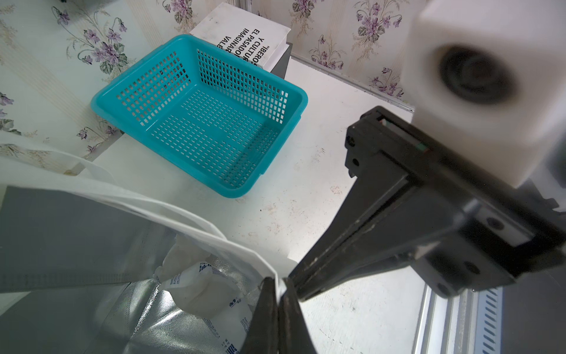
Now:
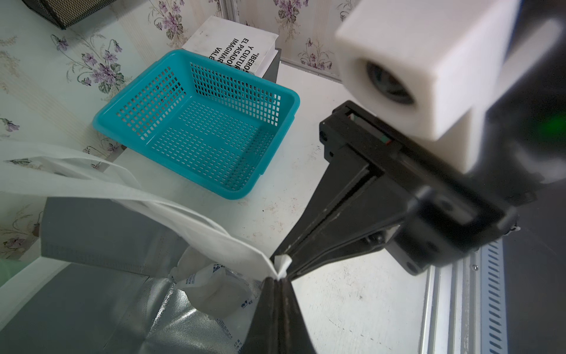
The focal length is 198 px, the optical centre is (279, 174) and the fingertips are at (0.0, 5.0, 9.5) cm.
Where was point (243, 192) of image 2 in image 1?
[242, 191]
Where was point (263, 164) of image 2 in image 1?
[265, 163]
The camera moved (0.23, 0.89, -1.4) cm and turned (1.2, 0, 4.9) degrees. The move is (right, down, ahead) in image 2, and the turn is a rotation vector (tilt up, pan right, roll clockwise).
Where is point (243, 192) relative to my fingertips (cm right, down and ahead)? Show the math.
Same point in image 1: (242, 191)
Lens distortion: small
Without the rotation = (242, 191) rotated by (-1.2, 0, -4.9) degrees = (244, 198)
Parallax in y = 198 - 192 = 6 px, too small to triangulate
Depth ≈ 32.0 cm
Right of the camera ≈ -5.9 cm
Down from the camera ≈ 2.7 cm
Offset = (right, down, depth) - fingertips = (-5.9, 2.7, 32.0) - (0.0, 5.0, 9.5) = (-5.9, -2.3, 22.5) cm
Between the fingers? no
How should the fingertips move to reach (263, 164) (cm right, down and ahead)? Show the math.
Same point in image 1: (265, 163)
Lens distortion: small
Without the rotation = (265, 163) rotated by (-1.2, 0, -4.9) degrees = (264, 168)
Parallax in y = 168 - 164 = 4 px, too small to triangulate
Depth ≈ 34.5 cm
Right of the camera ≈ -2.9 cm
Down from the camera ≈ -1.6 cm
Offset = (right, down, depth) - fingertips = (-2.9, -1.6, 34.5) - (0.0, 5.0, 9.5) = (-2.9, -6.6, 25.0) cm
Between the fingers? no
